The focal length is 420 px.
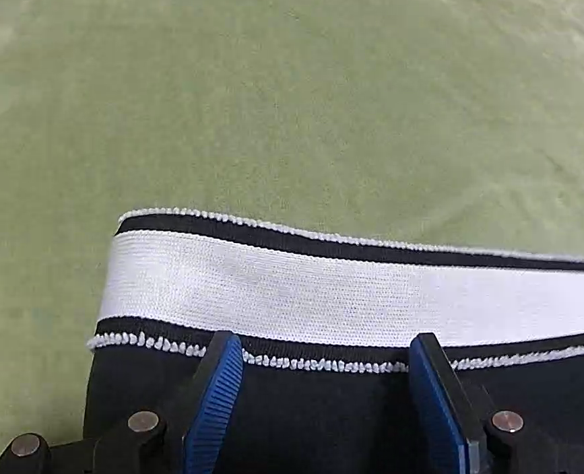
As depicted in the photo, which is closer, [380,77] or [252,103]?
[252,103]

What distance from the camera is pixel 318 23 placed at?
0.32 metres

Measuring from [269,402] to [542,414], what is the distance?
0.10 m

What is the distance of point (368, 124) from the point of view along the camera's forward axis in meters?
0.25

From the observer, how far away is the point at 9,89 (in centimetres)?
22.1

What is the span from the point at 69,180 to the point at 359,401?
0.17m

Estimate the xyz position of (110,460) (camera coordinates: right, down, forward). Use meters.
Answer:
(-0.035, 0.041, 0.064)

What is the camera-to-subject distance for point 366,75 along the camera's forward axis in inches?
11.13

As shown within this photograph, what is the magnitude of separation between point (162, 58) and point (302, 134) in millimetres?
116

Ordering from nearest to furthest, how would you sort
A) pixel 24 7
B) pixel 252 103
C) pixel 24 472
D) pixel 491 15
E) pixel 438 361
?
pixel 24 472 → pixel 438 361 → pixel 252 103 → pixel 24 7 → pixel 491 15

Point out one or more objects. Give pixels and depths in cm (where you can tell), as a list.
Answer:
- white waistband (387, 295)
- green bed cover (265, 72): 26.3 cm

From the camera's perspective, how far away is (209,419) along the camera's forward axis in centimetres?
8.5

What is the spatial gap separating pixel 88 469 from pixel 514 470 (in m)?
0.08

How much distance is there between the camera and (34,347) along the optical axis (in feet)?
0.47

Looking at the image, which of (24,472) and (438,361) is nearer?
(24,472)

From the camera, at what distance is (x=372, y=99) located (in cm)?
26.6

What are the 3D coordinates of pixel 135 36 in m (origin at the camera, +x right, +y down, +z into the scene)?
(-0.120, -0.149, 0.269)

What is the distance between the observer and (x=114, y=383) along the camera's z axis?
0.347 feet
